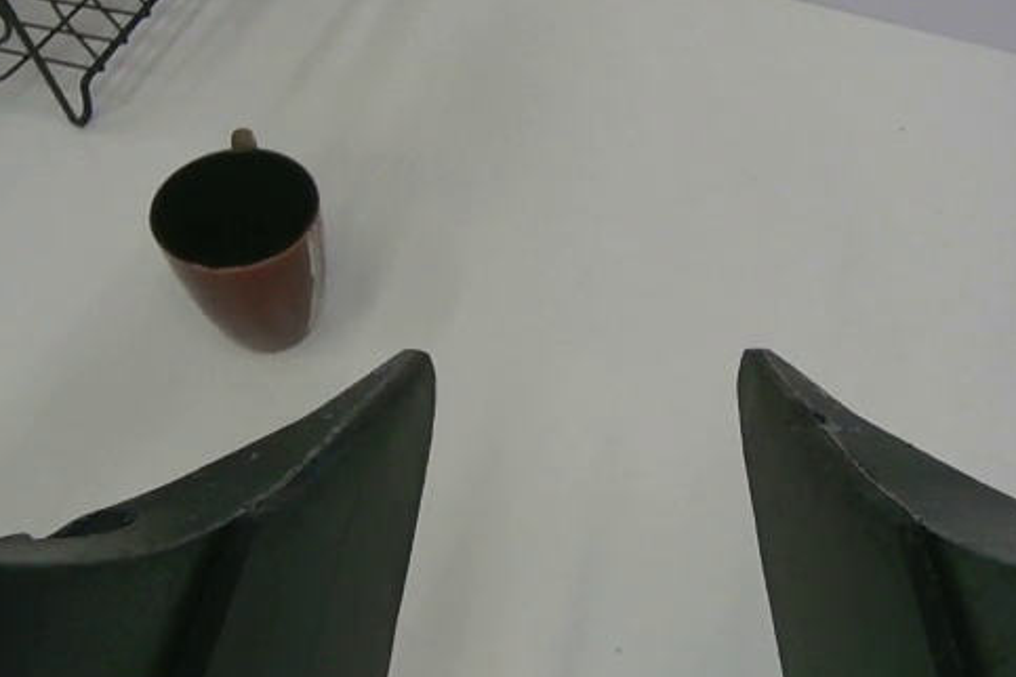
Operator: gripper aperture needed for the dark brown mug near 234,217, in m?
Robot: 0.062m
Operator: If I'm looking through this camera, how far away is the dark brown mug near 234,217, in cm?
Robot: 37.5cm
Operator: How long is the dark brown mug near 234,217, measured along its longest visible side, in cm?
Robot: 9.0cm
